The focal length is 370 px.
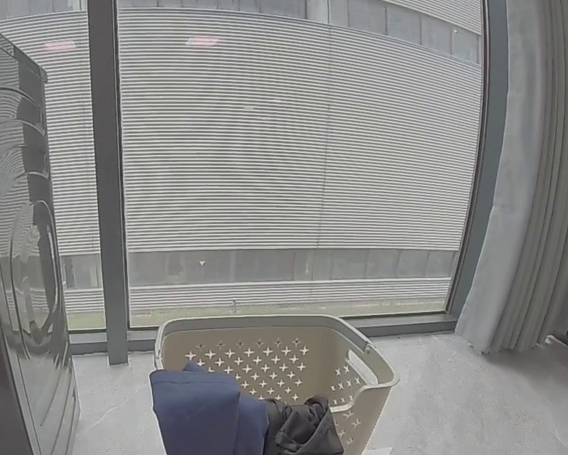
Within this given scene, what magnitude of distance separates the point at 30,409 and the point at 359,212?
1.269 m

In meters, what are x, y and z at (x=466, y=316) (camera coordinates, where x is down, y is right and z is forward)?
(0.322, 0.764, 1.515)

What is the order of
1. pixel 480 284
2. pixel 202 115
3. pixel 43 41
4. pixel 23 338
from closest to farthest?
pixel 23 338 → pixel 43 41 → pixel 202 115 → pixel 480 284

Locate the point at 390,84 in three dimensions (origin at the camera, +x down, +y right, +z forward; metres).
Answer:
(-0.508, 0.394, 1.384)

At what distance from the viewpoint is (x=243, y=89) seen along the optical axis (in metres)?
1.181

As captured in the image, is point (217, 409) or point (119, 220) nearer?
point (217, 409)

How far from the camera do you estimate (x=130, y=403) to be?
2.796 ft

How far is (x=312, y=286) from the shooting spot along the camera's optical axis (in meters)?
1.439

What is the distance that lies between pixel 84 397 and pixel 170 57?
3.412ft

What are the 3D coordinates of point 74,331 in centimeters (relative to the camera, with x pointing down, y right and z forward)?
(34.4, -70.6, 109.1)

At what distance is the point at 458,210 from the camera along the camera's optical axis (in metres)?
1.640

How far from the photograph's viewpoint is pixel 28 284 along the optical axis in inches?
17.36

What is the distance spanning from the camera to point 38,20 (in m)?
0.862

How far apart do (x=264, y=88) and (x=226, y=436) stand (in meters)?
1.057

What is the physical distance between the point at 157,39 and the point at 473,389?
1495mm

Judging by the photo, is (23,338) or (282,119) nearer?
(23,338)

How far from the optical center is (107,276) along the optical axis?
3.162 ft

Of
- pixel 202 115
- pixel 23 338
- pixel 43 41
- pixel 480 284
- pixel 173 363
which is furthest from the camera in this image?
pixel 480 284

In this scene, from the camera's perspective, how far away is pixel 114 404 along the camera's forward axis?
0.832 meters

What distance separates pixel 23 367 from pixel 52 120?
81.2 centimetres

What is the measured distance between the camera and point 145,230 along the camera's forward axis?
3.749 feet

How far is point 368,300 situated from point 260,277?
1.653 ft

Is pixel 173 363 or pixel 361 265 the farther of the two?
pixel 361 265
